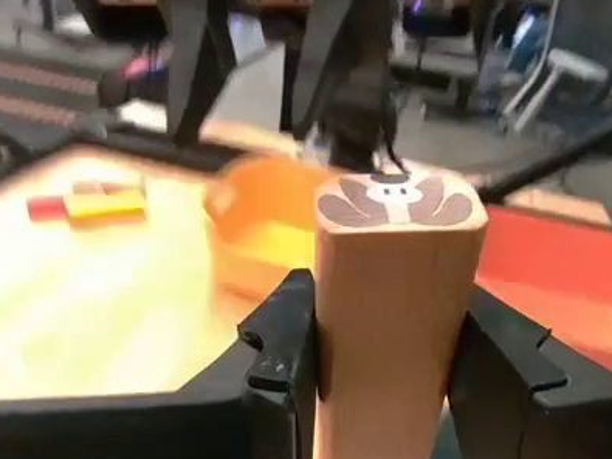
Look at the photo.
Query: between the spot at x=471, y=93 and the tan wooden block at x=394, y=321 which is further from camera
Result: The spot at x=471, y=93.
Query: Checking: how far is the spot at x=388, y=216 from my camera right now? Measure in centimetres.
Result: 7.8 cm.
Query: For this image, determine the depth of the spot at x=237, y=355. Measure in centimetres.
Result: 7.2 cm.
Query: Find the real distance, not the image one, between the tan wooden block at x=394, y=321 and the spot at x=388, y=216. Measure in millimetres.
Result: 19 mm.
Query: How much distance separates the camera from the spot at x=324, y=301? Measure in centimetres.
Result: 8.2 cm.
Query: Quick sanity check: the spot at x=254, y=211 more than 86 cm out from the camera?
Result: Nope.
